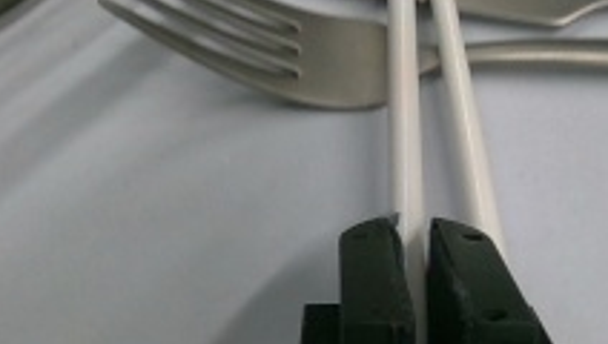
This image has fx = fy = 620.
The distance from the camera to the spot at pixel 600,290 comes out to 4.4 inches.
Relative to the camera, the spot at pixel 239,107 sits at a depth of 5.2 inches.
The scene depth at the spot at pixel 408,118 is 5.0 inches.
Comparing the spot at pixel 176,21 and the spot at pixel 1,256, the more distant object is the spot at pixel 176,21.
The range from the camera to the spot at pixel 506,150 is 5.0 inches.
